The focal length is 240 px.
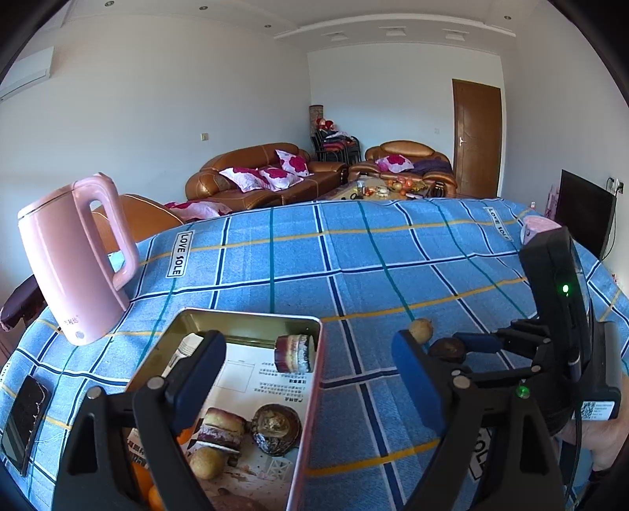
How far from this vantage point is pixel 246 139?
2.734 m

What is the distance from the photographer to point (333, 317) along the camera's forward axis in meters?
0.259

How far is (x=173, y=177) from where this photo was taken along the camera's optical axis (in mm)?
2042

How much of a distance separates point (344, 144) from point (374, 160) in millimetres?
539

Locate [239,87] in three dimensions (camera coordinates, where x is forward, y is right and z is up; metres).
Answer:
(2.356, -0.872, 2.326)

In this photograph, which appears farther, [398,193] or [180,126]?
[180,126]

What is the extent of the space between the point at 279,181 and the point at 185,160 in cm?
104.9

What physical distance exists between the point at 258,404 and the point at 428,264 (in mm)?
289

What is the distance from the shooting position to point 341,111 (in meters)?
3.580

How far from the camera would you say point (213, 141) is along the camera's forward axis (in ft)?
7.645

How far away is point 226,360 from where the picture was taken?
216mm

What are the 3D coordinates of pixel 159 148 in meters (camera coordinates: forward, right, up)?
(1.793, -1.429, 1.162)

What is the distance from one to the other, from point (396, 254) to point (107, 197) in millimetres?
413

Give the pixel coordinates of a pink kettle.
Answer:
[75,260]

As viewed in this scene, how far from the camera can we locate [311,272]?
0.321 metres

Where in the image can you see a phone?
(24, 425)

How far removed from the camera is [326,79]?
10.953 feet

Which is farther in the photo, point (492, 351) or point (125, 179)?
point (125, 179)
